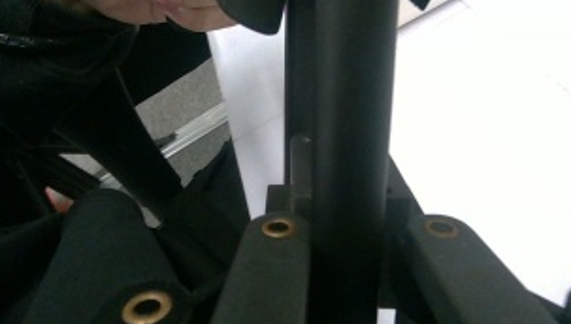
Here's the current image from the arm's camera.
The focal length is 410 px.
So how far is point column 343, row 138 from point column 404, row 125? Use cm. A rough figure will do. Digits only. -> 20
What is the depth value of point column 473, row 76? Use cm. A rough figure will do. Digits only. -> 25
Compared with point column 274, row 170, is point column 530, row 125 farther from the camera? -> no
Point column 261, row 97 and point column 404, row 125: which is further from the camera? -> point column 261, row 97
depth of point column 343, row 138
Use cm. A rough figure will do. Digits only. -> 7
